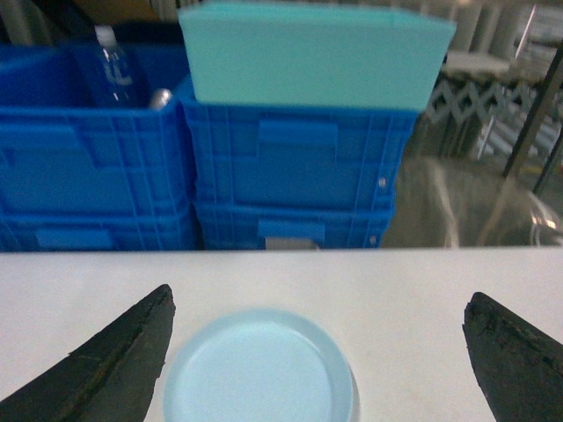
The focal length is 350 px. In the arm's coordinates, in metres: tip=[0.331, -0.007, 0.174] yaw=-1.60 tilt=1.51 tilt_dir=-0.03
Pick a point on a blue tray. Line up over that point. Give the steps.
Blue tray: pixel (259, 368)
Spot straight below the gripper: below the picture
Error right in the picture ≈ -0.034 m
Error up in the picture ≈ 0.153 m
Picture right, in the arm's axes = (cos(yaw), sin(yaw)) = (cos(-1.60), sin(-1.60)) = (-0.029, -1.000)
Picture up, in the arm's axes = (-sin(yaw), cos(yaw)) = (1.000, -0.029)
Move = error right × picture right + error up × picture up = -0.034 × (-0.029, -1.000) + 0.153 × (1.000, -0.029) = (0.154, 0.030) m
New position = tip + move = (0.331, -0.007) + (0.154, 0.030) = (0.485, 0.023) m
Length of the move = √(0.154² + 0.030²) = 0.157 m
Lined up before moving (within 0.02 m)? 0.157 ≥ 0.02, so no
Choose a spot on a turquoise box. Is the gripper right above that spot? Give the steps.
Turquoise box: pixel (307, 53)
Spot straight below the gripper: below the picture
Error right in the picture ≈ 0.011 m
Error up in the picture ≈ 0.374 m
Picture right, in the arm's axes = (cos(yaw), sin(yaw)) = (cos(-1.60), sin(-1.60)) = (-0.029, -1.000)
Picture up, in the arm's axes = (-sin(yaw), cos(yaw)) = (1.000, -0.029)
Move = error right × picture right + error up × picture up = 0.011 × (-0.029, -1.000) + 0.374 × (1.000, -0.029) = (0.374, -0.022) m
New position = tip + move = (0.331, -0.007) + (0.374, -0.022) = (0.705, -0.029) m
Length of the move = √(0.374² + (-0.022)²) = 0.375 m
Lined up (within 0.02 m)? 0.375 ≥ 0.02, so no
